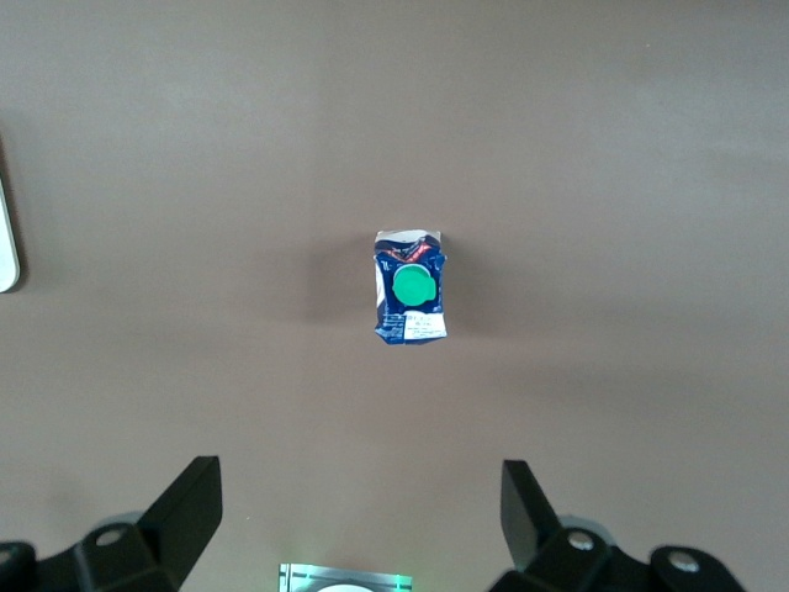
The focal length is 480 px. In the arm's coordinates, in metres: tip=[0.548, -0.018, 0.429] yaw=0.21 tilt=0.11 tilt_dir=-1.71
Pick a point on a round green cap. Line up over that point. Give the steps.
Round green cap: pixel (414, 286)
Spot straight below the gripper: (392, 307)
Offset right in the picture ≈ 0.019 m
Offset up in the picture ≈ 0.018 m
Picture right, in the arm's axes = (cos(yaw), sin(yaw)) = (cos(0.21), sin(0.21)) = (0.978, 0.208)
Picture up, in the arm's axes = (-sin(yaw), cos(yaw)) = (-0.208, 0.978)
Move = offset right * picture right + offset up * picture up = 0.019 * (0.978, 0.208) + 0.018 * (-0.208, 0.978) = (0.015, 0.022) m
Goal = tip + move = (0.548, -0.018) + (0.015, 0.022) = (0.563, 0.004) m
Distance to move = sqrt(0.015^2 + 0.022^2) = 0.027 m
Already lined up (within 0.02 m)? 0.027 >= 0.02, so no
